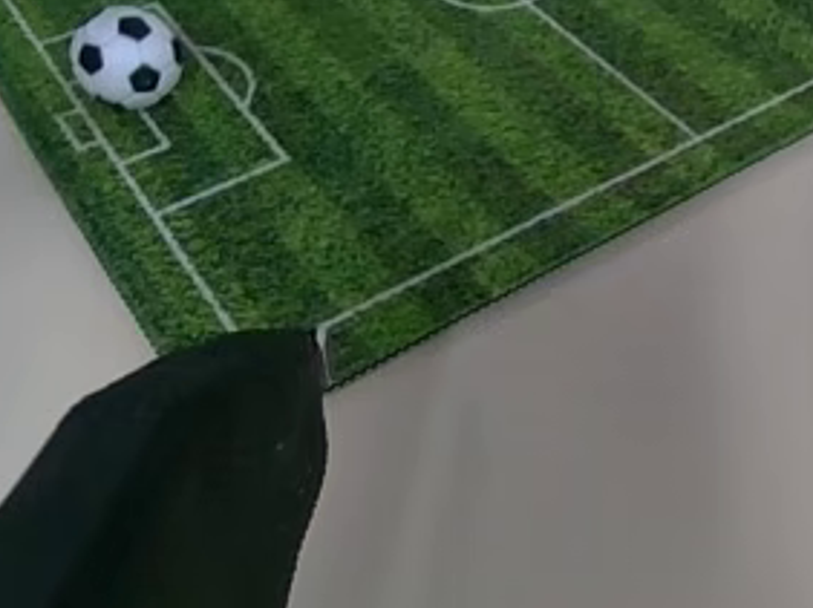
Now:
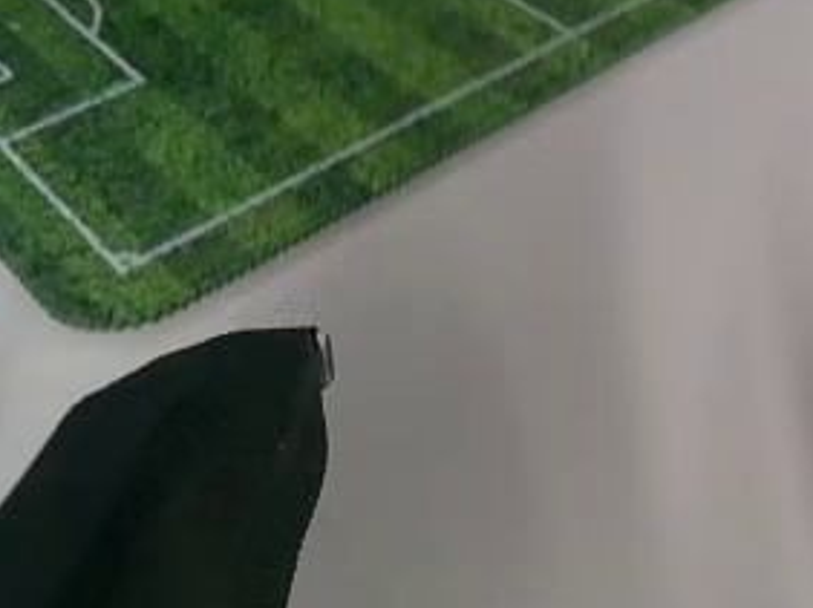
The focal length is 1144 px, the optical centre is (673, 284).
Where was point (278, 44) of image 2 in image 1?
[415, 129]
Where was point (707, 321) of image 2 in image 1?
[804, 467]
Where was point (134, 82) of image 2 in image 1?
[279, 160]
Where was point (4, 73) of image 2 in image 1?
[162, 142]
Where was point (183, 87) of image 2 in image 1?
[323, 169]
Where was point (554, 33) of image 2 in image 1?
[681, 136]
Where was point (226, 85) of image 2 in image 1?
[363, 169]
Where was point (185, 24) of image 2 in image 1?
[331, 101]
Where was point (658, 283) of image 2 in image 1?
[759, 421]
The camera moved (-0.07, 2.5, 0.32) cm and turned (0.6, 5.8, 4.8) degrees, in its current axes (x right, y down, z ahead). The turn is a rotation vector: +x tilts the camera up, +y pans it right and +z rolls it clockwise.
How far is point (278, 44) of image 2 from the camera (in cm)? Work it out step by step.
In image 1: (415, 129)
Lens distortion: small
Without the rotation = (415, 129) rotated by (-0.6, -5.8, -4.8) degrees = (278, 165)
Disparity in y = 165 - 44 = 121 px
Pixels from centre = 165 - 284 = -119 px
Depth = (focal length × move down - pixels from centre × move ahead) / disparity = (1144 × 2.5 - (-119) × 0.32) / 121 = (2860 - (-38.08)) / 121 = 2898.08 / 121 = 24.0 cm
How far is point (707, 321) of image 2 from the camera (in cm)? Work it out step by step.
In image 1: (804, 467)
Lens distortion: small
Without the rotation = (804, 467) rotated by (-0.6, -5.8, -4.8) degrees = (703, 471)
Disparity in y = 471 - 321 = 150 px
Pixels from centre = 471 - 284 = 187 px
Depth = (focal length × move down - pixels from centre × move ahead) / disparity = (1144 × 2.5 - 187 × 0.32) / 150 = (2860 - 59.84) / 150 = 2800.16 / 150 = 18.7 cm
